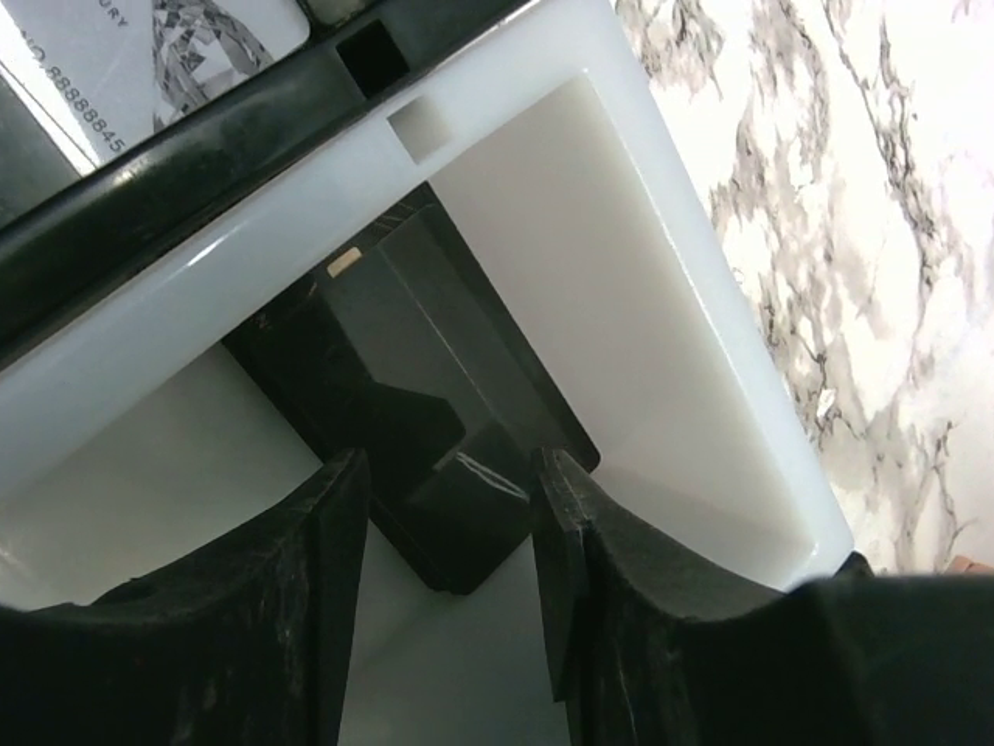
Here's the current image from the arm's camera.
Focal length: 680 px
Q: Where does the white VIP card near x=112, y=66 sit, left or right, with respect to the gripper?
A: Left
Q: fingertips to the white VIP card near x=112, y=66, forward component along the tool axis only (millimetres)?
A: Approx. 49 millimetres
